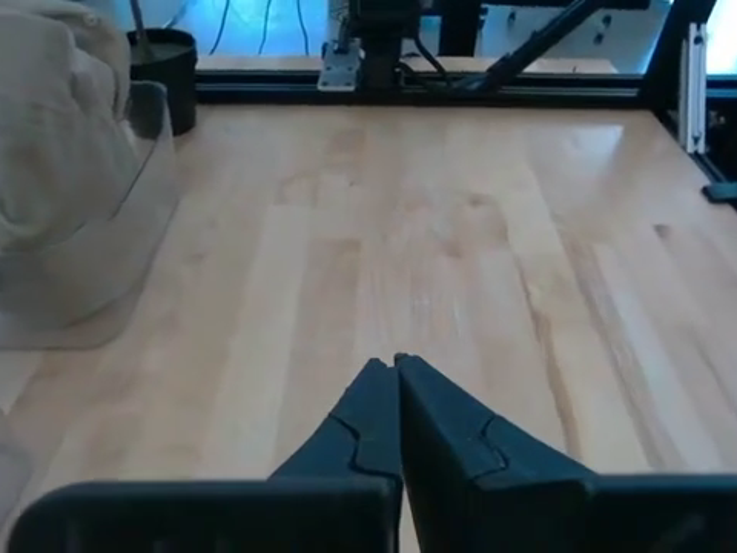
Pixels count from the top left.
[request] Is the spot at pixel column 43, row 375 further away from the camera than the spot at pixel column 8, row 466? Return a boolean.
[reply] True
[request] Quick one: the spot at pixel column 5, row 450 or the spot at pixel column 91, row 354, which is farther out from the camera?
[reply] The spot at pixel column 91, row 354
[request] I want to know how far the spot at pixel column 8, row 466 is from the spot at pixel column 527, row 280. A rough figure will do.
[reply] 16 inches
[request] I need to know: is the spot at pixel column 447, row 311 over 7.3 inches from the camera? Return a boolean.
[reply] True
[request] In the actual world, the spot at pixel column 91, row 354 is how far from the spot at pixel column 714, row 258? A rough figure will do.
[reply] 21 inches
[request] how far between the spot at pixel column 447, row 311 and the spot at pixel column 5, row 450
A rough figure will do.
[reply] 12 inches
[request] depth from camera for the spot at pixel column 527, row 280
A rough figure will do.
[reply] 17 inches
